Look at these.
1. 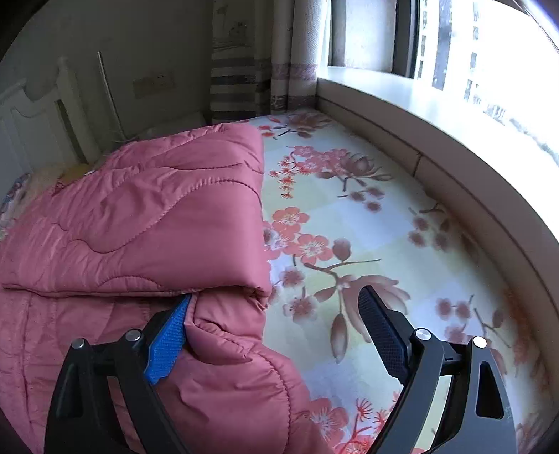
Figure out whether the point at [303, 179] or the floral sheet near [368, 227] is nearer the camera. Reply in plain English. Closer: the floral sheet near [368, 227]
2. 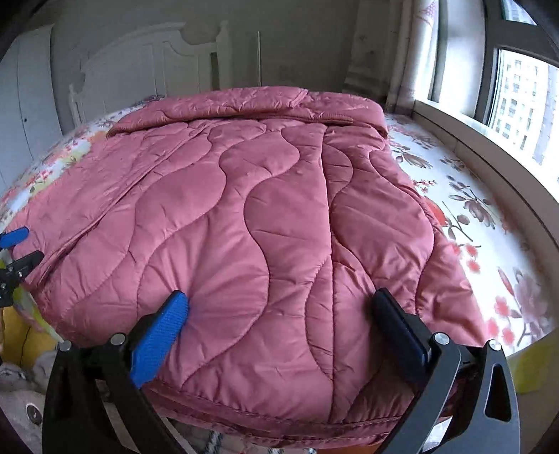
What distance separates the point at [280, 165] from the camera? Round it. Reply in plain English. I'd say 7 in.
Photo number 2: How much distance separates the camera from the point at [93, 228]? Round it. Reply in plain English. Looks like 5 in.
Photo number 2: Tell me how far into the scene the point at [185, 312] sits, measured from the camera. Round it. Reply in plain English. 4 in or so.
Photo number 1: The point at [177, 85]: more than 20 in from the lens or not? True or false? true
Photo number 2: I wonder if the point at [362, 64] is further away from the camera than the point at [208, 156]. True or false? true
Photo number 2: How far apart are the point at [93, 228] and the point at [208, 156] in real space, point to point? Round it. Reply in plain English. Close to 5 in.
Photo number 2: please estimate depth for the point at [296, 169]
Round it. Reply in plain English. 7 in.
